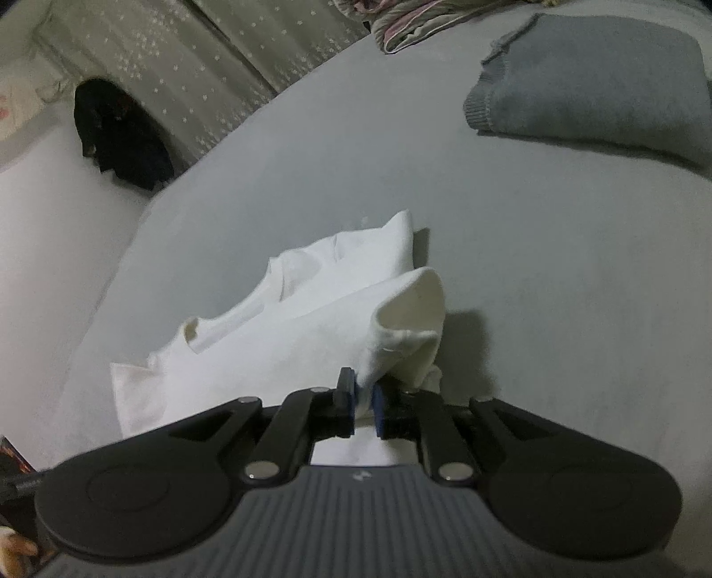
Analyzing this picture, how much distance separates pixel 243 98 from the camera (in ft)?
6.286

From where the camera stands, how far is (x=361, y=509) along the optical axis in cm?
4.7

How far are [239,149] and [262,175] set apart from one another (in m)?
0.411

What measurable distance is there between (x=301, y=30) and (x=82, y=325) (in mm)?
2282

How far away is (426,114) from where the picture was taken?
32.4cm

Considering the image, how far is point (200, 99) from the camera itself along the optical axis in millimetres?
1862

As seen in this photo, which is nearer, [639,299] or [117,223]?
[639,299]

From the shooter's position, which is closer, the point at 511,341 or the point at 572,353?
the point at 572,353

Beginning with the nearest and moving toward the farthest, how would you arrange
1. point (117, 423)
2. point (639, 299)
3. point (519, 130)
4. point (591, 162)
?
point (639, 299) < point (591, 162) < point (519, 130) < point (117, 423)

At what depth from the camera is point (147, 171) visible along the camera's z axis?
1930mm

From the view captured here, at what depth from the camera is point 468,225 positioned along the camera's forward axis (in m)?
0.204

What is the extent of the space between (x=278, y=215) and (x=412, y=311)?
0.294 meters

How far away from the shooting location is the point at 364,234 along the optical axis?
225 mm

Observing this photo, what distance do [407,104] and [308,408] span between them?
399mm

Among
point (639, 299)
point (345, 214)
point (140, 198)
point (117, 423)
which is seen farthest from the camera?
point (140, 198)

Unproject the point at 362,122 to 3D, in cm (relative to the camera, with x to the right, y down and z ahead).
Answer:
(0.4, -23.6, 40.8)

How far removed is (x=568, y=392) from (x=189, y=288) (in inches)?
18.24

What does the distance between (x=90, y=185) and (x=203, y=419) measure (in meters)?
2.649

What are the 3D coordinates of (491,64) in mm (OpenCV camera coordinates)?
(122, -212, 232)

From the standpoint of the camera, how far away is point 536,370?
13.2 centimetres

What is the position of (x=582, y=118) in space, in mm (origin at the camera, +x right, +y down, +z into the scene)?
(150, -119, 162)

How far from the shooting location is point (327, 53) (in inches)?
68.50

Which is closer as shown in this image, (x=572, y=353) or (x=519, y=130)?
(x=572, y=353)
